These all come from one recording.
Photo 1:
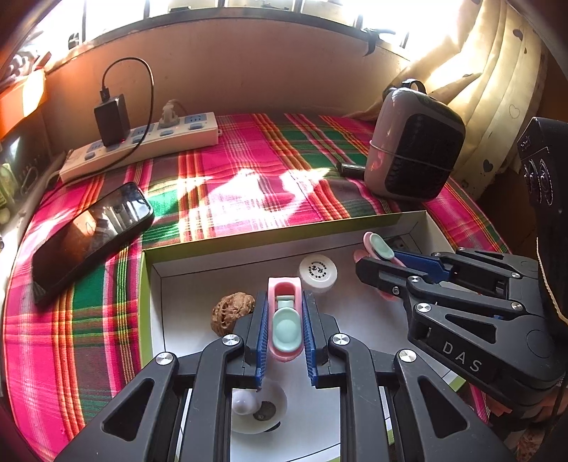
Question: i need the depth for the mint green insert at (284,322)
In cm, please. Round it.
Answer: 10 centimeters.

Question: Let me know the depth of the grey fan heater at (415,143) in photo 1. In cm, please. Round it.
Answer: 17 centimeters.

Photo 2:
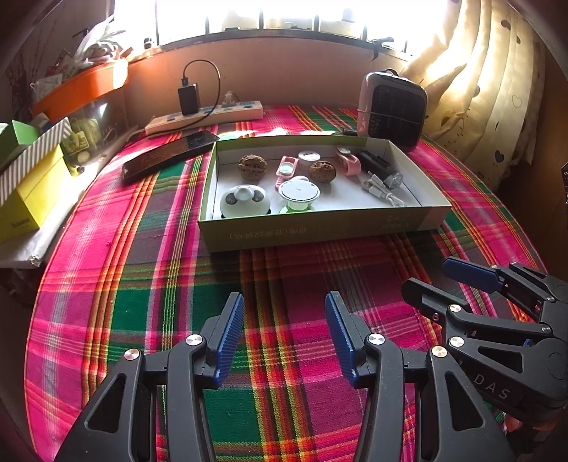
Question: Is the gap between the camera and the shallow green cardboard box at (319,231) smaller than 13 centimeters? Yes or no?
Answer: No.

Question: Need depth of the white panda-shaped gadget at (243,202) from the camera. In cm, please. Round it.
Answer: 19 centimeters.

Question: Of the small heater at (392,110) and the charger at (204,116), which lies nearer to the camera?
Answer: The small heater.

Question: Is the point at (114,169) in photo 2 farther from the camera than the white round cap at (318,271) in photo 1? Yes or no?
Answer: Yes.

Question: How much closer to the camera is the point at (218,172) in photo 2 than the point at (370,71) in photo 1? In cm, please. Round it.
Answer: 10 centimeters.

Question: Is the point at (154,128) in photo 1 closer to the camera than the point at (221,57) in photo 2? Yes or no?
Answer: Yes.

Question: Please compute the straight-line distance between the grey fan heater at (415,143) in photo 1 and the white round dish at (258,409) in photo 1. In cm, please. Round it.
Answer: 25 centimeters.

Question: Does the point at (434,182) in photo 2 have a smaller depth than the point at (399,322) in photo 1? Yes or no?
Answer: No.

